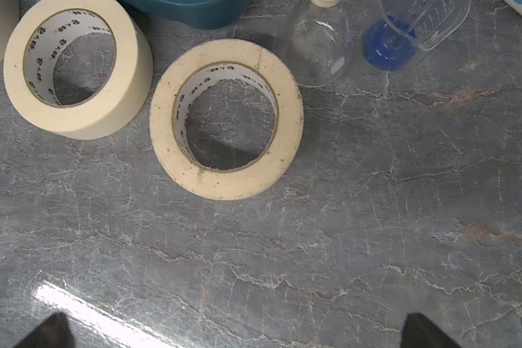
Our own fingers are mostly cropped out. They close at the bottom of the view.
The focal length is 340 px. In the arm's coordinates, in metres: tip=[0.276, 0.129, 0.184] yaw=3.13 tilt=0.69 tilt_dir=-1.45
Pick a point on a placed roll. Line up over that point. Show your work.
Placed roll: pixel (217, 60)
Spot straight below the gripper: (259, 261)
Offset right in the image ≈ -0.031 m
Offset up in the image ≈ 0.144 m
Image right, in the arm's axes = (cos(yaw), sin(yaw)) = (cos(3.13), sin(3.13)) = (-1.000, 0.012)
Image up, in the arm's axes = (-sin(yaw), cos(yaw)) = (-0.012, -1.000)
Move = offset right × image right + offset up × image up = -0.031 × (-1.000, 0.012) + 0.144 × (-0.012, -1.000) = (0.029, -0.144) m
Target = tip + move = (0.276, 0.129) + (0.029, -0.144) = (0.305, -0.015) m
Length of the move = √(0.029² + (-0.144)²) = 0.147 m
Lined up to begin with (within 0.02 m)? 0.147 ≥ 0.02, so no
